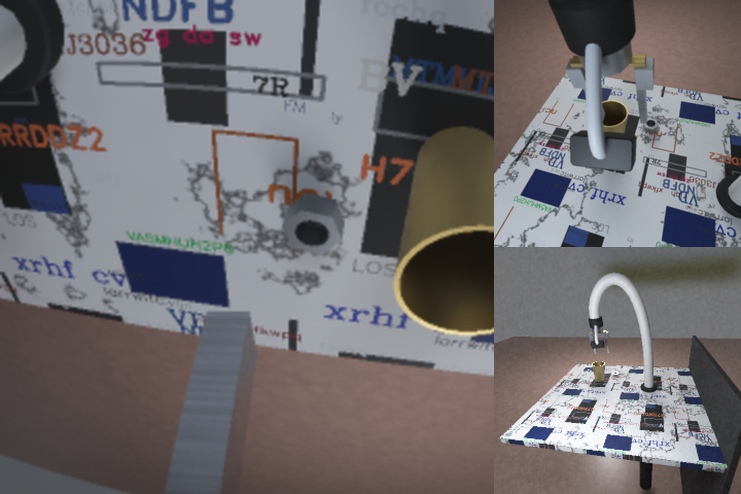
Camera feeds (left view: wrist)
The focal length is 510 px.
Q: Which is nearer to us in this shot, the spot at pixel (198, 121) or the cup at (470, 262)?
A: I'd say the cup at (470, 262).
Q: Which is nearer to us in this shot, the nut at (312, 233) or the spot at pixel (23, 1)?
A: I'd say the spot at pixel (23, 1).
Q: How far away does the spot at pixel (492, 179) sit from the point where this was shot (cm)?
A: Roughly 24.0 cm.
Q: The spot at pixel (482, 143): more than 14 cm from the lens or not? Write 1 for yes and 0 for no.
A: 1
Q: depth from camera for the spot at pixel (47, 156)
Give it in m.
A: About 0.395 m from the camera.
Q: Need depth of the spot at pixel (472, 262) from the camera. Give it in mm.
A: The depth is 290 mm.
